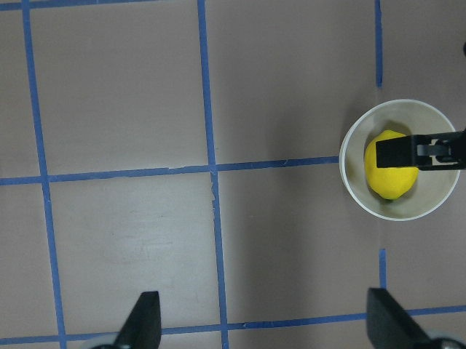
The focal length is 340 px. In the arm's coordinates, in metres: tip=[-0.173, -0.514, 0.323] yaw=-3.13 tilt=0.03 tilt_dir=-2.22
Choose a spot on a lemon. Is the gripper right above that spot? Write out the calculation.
Lemon: at (390, 182)
Spot straight below the gripper: (240, 196)
Error right in the picture ≈ 0.194 m
Error up in the picture ≈ 0.024 m
Picture right, in the arm's axes = (cos(yaw), sin(yaw)) = (cos(-3.13), sin(-3.13)) = (-1.000, -0.012)
Picture up, in the arm's axes = (-sin(yaw), cos(yaw)) = (0.012, -1.000)
Move = error right × picture right + error up × picture up = 0.194 × (-1.000, -0.012) + 0.024 × (0.012, -1.000) = (-0.194, -0.026) m
Target = tip + move = (-0.173, -0.514) + (-0.194, -0.026) = (-0.367, -0.540) m
Length of the move = √((-0.194)² + (-0.026)²) = 0.196 m
Lined up (within 0.02 m)? 0.196 ≥ 0.02, so no
